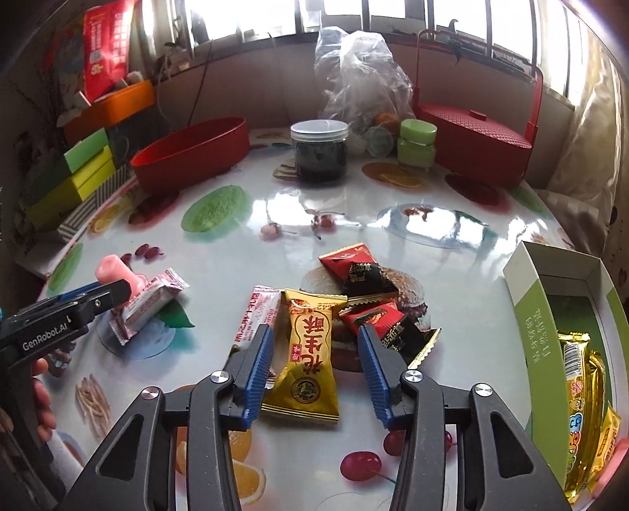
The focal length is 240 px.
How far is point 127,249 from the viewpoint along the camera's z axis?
22.2cm

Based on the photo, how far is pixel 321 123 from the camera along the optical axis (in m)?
0.27

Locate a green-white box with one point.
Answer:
[538, 347]

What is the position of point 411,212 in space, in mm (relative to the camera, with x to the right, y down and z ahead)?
(98, -55, 226)

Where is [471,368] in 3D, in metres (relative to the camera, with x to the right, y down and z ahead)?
(0.100, 0.064, 0.119)

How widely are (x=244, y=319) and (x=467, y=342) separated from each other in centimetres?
14.5

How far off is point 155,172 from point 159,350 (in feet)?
0.86

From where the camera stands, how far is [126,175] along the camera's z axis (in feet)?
1.31

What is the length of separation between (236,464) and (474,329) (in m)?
0.17

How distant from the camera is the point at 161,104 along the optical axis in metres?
0.44

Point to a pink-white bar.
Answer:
(255,318)

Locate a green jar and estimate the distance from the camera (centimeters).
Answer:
(416, 143), 26.3 centimeters

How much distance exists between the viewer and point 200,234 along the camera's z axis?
224 millimetres

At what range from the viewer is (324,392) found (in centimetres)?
11.2

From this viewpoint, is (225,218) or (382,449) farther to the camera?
(225,218)

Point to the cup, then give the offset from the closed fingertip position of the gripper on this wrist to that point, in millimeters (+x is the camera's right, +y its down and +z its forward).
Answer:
(117, 273), offset (-162, -31, 21)

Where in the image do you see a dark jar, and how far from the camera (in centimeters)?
(319, 151), 26.0 centimeters

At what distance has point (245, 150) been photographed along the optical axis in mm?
355

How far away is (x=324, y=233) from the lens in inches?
8.31

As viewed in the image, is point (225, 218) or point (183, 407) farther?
point (225, 218)

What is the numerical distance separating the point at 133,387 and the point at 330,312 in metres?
0.15

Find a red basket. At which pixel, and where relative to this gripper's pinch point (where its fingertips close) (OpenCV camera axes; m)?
[475,133], offset (0.218, -0.217, 0.105)
